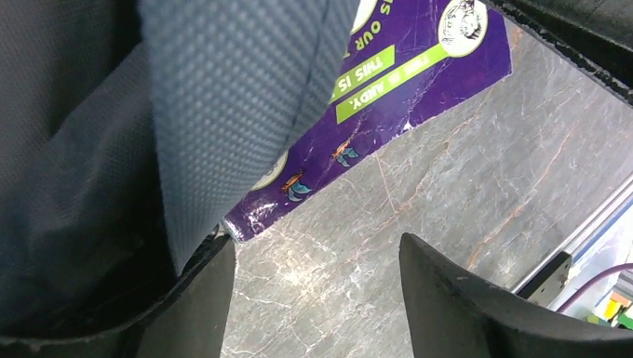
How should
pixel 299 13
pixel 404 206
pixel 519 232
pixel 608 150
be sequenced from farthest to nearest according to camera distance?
pixel 608 150 → pixel 519 232 → pixel 404 206 → pixel 299 13

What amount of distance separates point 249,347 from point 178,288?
12.1 cm

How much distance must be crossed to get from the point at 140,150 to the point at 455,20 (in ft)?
0.382

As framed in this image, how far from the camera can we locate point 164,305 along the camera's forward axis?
82 millimetres

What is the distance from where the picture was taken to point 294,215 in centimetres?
17.6

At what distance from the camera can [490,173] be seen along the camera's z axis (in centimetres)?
25.7

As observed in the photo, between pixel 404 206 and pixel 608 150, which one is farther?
pixel 608 150

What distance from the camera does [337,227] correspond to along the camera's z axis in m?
0.195

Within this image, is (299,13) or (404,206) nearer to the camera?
(299,13)

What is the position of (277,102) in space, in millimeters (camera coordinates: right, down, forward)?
(-7, -15, 79)

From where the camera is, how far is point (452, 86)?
0.161 meters

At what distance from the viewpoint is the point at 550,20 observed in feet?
0.312

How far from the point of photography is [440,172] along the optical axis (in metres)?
0.225

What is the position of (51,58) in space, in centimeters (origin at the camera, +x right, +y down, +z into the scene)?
(-6.5, -3.0, 9.9)

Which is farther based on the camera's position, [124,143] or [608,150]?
[608,150]

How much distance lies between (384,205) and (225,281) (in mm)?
104

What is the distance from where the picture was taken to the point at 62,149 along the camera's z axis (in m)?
0.106

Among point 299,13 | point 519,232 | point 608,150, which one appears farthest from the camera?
point 608,150

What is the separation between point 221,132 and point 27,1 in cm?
5.9

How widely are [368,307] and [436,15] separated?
170mm

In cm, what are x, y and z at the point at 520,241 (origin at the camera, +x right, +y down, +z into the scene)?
(17.6, 5.4, 34.0)

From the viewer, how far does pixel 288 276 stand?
19.1 centimetres

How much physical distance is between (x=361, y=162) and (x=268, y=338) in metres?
0.101
